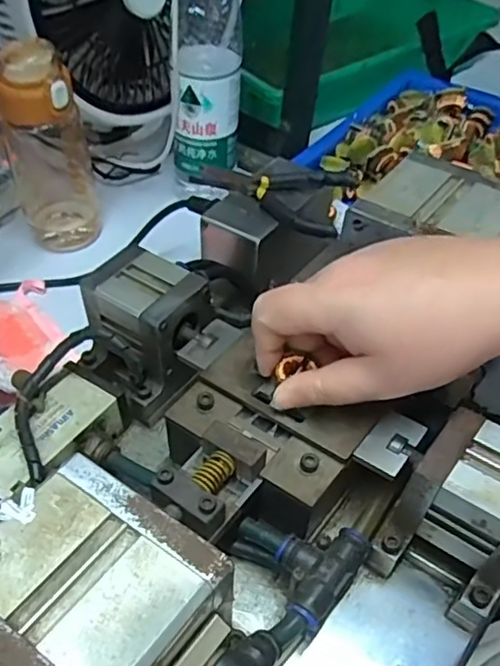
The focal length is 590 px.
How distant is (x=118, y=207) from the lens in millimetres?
668

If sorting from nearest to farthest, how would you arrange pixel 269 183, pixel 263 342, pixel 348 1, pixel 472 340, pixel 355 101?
1. pixel 472 340
2. pixel 263 342
3. pixel 269 183
4. pixel 355 101
5. pixel 348 1

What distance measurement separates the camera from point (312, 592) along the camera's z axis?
0.908 feet

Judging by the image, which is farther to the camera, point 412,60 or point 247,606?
point 412,60

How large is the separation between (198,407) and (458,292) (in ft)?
0.486

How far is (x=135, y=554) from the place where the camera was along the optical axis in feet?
0.747

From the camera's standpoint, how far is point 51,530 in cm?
23.4

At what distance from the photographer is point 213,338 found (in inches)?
14.76

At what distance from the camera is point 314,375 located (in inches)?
12.23

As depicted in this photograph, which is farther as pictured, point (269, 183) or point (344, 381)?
point (269, 183)

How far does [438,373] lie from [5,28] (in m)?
0.487

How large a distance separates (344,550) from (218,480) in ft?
0.247

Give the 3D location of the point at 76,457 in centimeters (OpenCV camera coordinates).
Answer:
(-8.1, 6.0, 26.3)

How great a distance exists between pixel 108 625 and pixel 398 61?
2.431 ft

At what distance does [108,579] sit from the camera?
0.219 meters

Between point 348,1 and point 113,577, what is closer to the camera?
point 113,577

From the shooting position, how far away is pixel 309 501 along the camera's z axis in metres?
0.294

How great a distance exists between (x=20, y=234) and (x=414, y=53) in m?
0.498

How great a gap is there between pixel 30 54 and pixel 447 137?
1.289ft

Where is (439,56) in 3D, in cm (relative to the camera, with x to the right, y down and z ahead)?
(21.5, -30.3, 79.2)

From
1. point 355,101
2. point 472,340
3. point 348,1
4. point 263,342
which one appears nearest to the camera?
point 472,340

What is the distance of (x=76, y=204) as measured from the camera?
62.3 cm

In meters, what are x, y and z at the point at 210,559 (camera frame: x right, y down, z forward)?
(-0.016, 0.095, 0.228)
